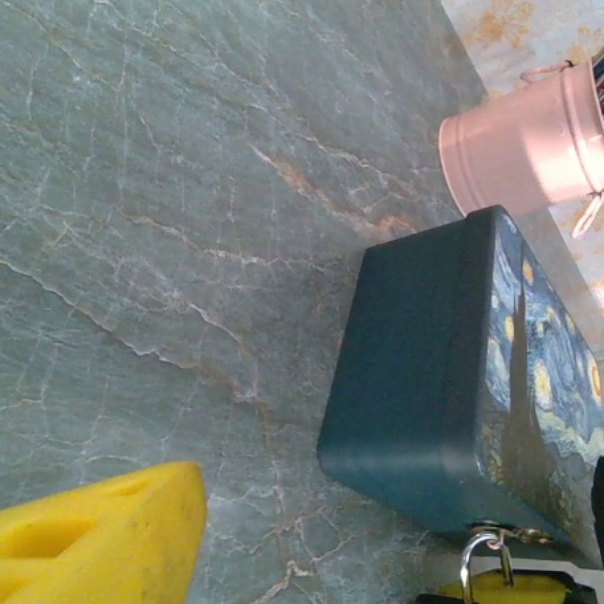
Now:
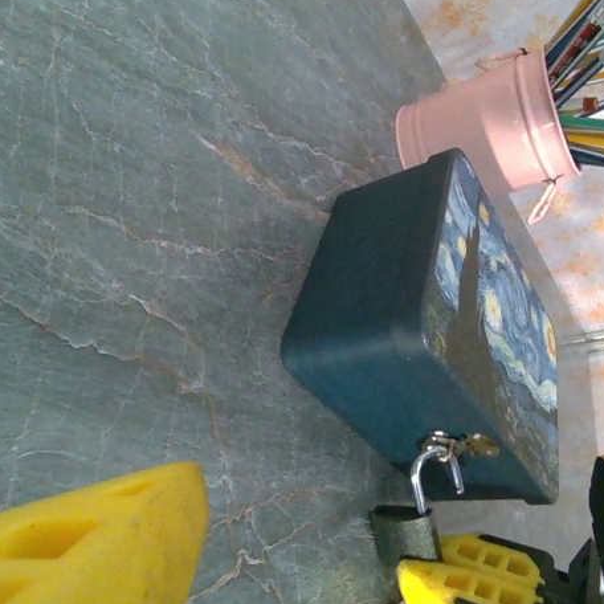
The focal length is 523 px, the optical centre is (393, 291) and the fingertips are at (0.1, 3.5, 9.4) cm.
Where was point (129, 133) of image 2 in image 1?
[190, 145]
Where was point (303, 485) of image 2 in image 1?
[350, 497]
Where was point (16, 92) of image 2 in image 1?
[90, 106]
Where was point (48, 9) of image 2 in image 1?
[120, 27]
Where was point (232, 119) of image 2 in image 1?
[285, 132]
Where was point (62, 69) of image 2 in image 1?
[132, 84]
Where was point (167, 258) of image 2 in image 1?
[224, 268]
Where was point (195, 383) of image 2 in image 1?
[248, 392]
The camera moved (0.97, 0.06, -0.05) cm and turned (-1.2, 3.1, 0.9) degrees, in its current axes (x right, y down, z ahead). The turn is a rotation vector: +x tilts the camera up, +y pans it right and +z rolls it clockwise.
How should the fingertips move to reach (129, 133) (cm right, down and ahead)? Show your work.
In image 1: (190, 145)
Lens distortion: small, but there's too little parallax to triangulate reliably
Estimated depth ≈ 18.8 cm
Right of the camera ≈ -9.6 cm
Down from the camera ≈ -5.8 cm
From the fingertips = (right, down, depth) - fingertips = (-9.6, -5.8, 18.8) - (0.1, 3.5, 9.4) = (-9.7, -9.3, 9.4) cm
If I closed now, would that point be between the fingertips? no
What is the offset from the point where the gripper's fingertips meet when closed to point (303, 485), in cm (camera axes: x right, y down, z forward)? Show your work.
In image 1: (350, 497)
Lens distortion: small
Corrected for the turn = (350, 497) rotated by (1.2, -3.1, -0.9) degrees = (325, 486)
Parallax in x = 325 - 303 = 22 px
Pixels from centre = 325 - 393 = -68 px
Depth = (focal length × move right - pixels from centre × move ahead) / parallax = (523 × 0.97 - (-68) × (-0.05)) / 22 = (507.31 - 3.4) / 22 = 503.91 / 22 = 22.9 cm
Right of the camera = (x - centre x) × depth / focal length = (303 - 393) × 22.9 / 523 = -3.9 cm
Down from the camera = (y - centre y) × depth / focal length = (485 - 291) × 22.9 / 523 = 8.5 cm
From the fingertips = (right, down, depth) - fingertips = (-3.9, 8.5, 22.9) - (0.1, 3.5, 9.4) = (-4.0, 5.0, 13.5) cm
If I closed now, would that point be between the fingertips? no
